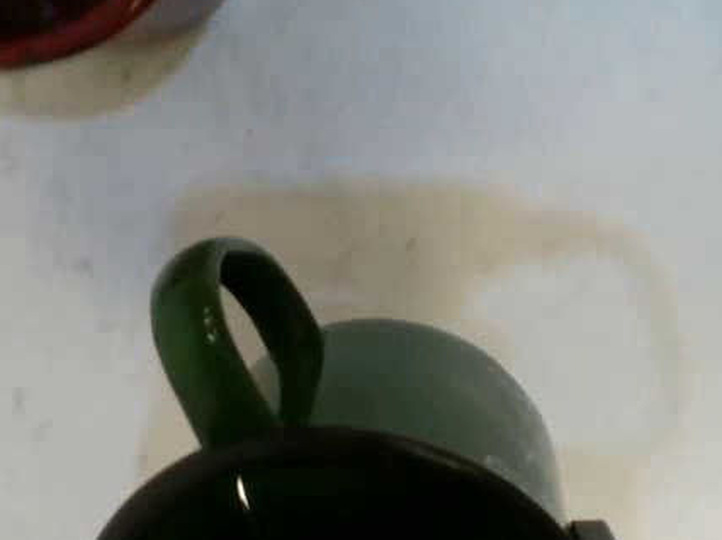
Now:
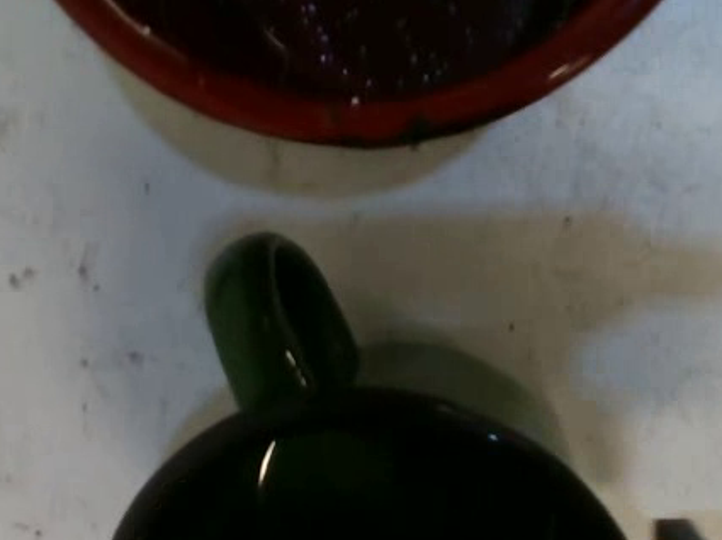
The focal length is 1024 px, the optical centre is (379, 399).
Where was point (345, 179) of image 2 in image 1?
[76, 102]
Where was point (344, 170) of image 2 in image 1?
[74, 95]
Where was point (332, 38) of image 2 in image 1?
out of view
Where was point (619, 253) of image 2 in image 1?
[291, 156]
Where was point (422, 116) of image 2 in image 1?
[33, 49]
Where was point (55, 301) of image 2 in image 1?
out of view
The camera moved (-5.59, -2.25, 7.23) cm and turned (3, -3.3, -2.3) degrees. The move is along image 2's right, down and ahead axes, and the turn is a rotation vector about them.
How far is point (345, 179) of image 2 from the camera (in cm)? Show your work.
Match in image 1: (76, 102)
Lens distortion: small
Corrected for the turn = (76, 102) rotated by (-3, 3.3, 2.3) degrees = (153, 153)
Parallax in x = 153 − 345 = -192 px
Pixels from centre = 153 − 379 = -226 px
Depth = (focal length × move right − pixels from centre × move ahead) ÷ parallax = (1024 × (-5.59) − (-226) × 7.23) ÷ (-192) = (-5724.16 − (-1633.98)) ÷ (-192) = -4090.18 ÷ (-192) = 21.3 cm
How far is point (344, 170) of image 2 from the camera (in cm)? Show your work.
Match in image 1: (74, 95)
Lens distortion: small
Corrected for the turn = (74, 95) rotated by (-3, 3.3, 2.3) degrees = (152, 146)
Parallax in x = 152 − 344 = -192 px
Pixels from centre = 152 − 379 = -227 px
Depth = (focal length × move right − pixels from centre × move ahead) ÷ parallax = (1024 × (-5.59) − (-227) × 7.23) ÷ (-192) = (-5724.16 − (-1641.21)) ÷ (-192) = -4082.95 ÷ (-192) = 21.3 cm
